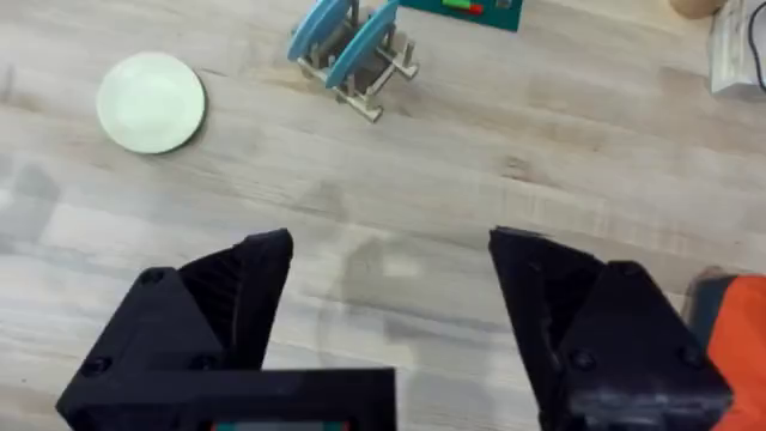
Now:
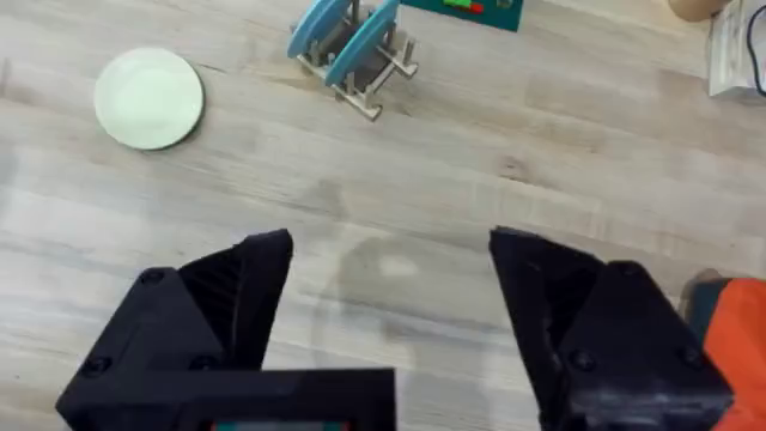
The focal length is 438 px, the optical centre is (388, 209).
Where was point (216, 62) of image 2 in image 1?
[217, 67]
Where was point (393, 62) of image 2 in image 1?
[393, 64]
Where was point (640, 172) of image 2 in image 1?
[643, 171]
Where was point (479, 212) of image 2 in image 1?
[481, 212]
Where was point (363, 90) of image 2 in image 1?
[363, 92]
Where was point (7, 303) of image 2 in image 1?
[13, 308]
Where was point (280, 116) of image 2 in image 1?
[282, 119]
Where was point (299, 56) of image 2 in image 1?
[300, 59]
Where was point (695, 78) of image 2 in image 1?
[697, 75]
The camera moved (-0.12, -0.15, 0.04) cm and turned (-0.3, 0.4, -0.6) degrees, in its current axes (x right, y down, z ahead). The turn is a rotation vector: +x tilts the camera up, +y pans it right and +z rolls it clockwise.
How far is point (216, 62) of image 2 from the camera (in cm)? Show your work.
Match in image 1: (217, 67)
Lens distortion: small
Corrected for the turn = (217, 67) rotated by (0.3, -0.4, 0.6) degrees = (215, 62)
Parallax in x = 215 − 216 = -1 px, too small to triangulate
Estimated depth ≈ 50.0 cm
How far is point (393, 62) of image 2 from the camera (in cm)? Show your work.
Match in image 1: (393, 64)
Lens distortion: small
Corrected for the turn = (393, 64) rotated by (0.3, -0.4, 0.6) degrees = (391, 62)
Parallax in x = 391 − 393 = -2 px, too small to triangulate
Estimated depth ≈ 50.2 cm
